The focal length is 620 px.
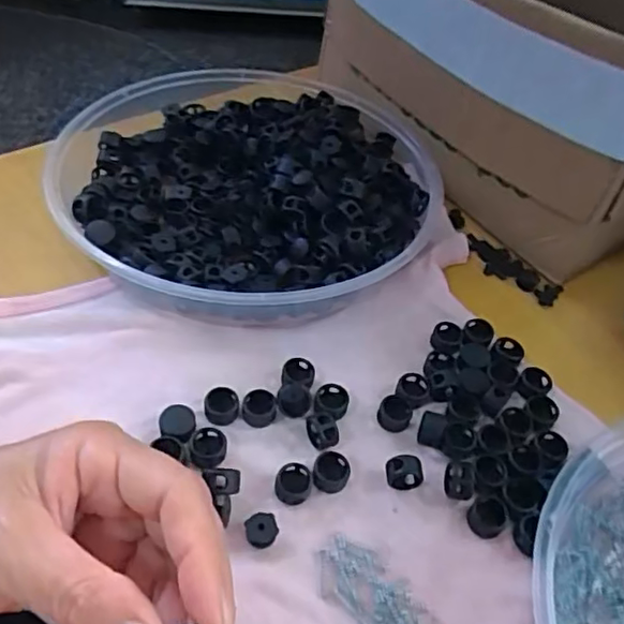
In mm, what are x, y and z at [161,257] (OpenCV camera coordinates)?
(-84, -30, 348)

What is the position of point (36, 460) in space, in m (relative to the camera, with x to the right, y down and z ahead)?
(-0.093, 0.050, 0.211)

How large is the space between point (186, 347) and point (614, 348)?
248 millimetres

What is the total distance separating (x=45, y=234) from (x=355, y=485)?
0.804 ft

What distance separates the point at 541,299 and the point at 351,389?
0.484ft

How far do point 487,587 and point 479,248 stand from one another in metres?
0.22

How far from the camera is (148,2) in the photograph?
153.6 cm

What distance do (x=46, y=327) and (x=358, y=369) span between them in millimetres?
168

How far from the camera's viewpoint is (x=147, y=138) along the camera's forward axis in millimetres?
428

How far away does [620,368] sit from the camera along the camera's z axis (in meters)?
0.36

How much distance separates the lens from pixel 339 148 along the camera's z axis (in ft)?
1.30

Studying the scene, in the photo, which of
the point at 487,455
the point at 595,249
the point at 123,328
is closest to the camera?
the point at 487,455

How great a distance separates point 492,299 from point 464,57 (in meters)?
0.14

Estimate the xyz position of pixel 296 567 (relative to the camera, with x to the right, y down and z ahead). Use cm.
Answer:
(-0.7, 10.9, 26.6)

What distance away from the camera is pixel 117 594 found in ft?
0.60

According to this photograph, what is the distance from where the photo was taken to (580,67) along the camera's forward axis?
0.31m

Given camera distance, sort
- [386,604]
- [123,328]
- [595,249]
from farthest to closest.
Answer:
[595,249], [123,328], [386,604]

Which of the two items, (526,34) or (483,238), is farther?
(483,238)

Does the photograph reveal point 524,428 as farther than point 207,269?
No

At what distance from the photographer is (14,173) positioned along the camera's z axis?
41.6 centimetres

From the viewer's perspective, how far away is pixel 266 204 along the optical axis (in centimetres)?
36.9

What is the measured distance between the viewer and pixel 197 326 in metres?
0.34
